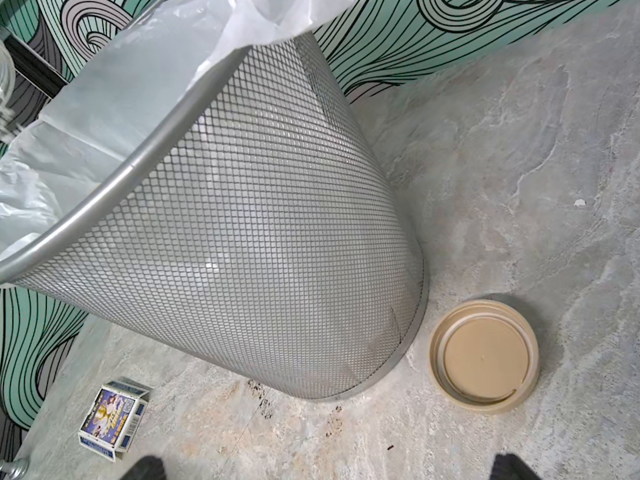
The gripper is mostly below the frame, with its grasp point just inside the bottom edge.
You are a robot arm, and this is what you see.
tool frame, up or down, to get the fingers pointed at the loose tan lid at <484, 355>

down

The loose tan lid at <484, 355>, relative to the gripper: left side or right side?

right

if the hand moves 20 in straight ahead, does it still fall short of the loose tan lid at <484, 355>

no

